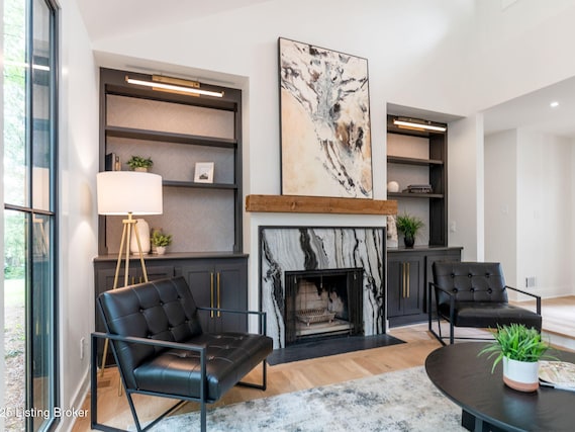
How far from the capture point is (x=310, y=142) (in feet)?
11.5

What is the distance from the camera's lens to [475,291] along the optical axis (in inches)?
138

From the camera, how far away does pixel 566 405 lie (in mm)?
1450

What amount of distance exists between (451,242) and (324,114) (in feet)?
8.33

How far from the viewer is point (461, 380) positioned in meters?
1.69

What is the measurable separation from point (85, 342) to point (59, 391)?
2.17 ft

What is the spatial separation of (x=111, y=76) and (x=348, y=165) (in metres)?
2.46

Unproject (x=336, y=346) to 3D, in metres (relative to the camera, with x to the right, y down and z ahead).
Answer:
(0.49, 1.31, 3.36)

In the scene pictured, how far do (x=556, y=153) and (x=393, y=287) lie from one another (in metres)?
3.89

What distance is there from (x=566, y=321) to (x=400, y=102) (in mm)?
3247

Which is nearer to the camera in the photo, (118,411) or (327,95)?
(118,411)

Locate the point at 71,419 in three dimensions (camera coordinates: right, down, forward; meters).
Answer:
(-1.29, 1.22, 2.05)

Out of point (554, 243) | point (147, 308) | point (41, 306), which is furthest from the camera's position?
point (554, 243)

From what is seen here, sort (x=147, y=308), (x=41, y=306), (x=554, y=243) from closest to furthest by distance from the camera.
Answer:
(x=41, y=306) → (x=147, y=308) → (x=554, y=243)

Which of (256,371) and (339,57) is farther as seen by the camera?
(339,57)

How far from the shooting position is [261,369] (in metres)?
2.87

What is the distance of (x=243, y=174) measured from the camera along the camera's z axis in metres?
3.52

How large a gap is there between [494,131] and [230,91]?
418 cm

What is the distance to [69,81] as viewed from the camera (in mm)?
2151

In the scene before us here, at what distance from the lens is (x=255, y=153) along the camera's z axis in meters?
3.35

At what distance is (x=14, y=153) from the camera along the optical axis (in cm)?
145

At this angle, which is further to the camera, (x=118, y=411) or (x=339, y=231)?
(x=339, y=231)

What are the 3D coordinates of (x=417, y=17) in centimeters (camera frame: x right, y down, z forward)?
(163, -248, 414)
